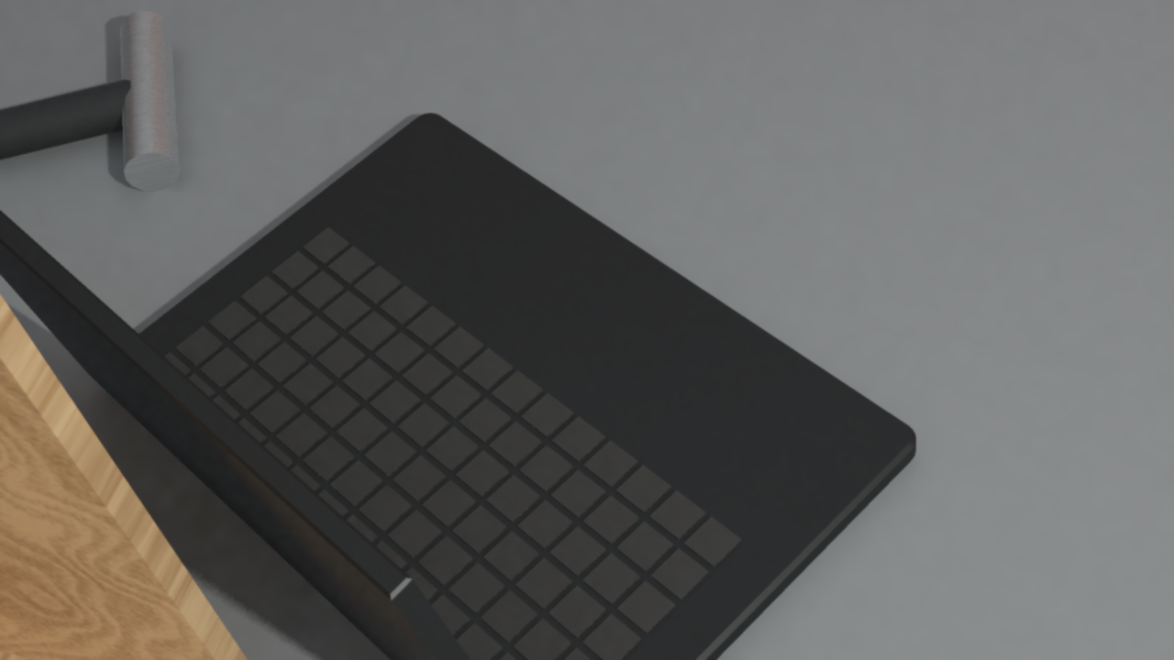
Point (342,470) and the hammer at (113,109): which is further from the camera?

the hammer at (113,109)

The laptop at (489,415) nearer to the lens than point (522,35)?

yes

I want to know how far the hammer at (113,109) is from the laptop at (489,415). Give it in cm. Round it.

29 cm

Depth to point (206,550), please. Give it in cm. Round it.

70 cm

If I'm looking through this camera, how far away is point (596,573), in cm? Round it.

65 cm

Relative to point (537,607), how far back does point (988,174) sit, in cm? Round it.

12 cm

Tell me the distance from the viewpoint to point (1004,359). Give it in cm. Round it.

70 cm

